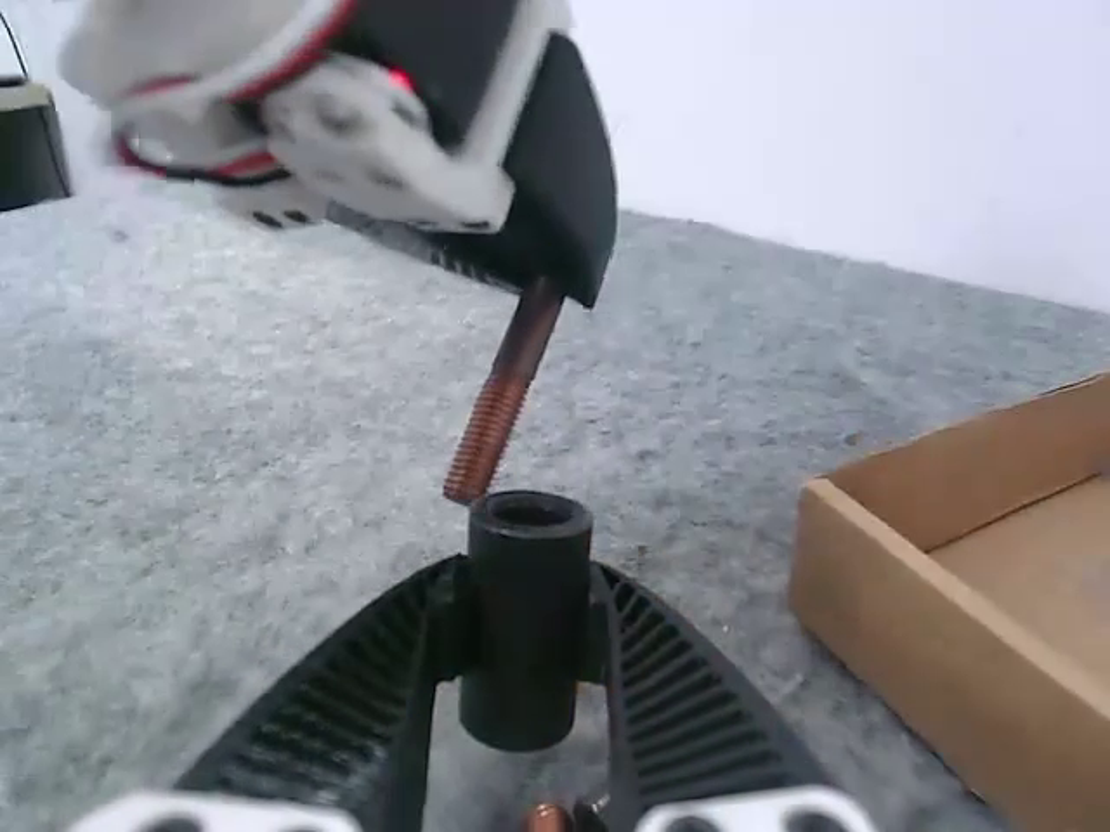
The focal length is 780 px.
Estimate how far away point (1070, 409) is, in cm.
21.9
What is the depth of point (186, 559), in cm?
21.9
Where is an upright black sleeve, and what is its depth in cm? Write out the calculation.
Pixel: (529, 611)
Opposite edges: (521, 751), (533, 492)
Span in pixels = √((533 − 521)² + (751 − 492)²) = 259 px
Real span ≈ 4.0 cm
Distance = focal length × real span / span in pixels = 780 × 4.0 / 259 = 12.0 cm
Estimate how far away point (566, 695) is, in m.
0.121
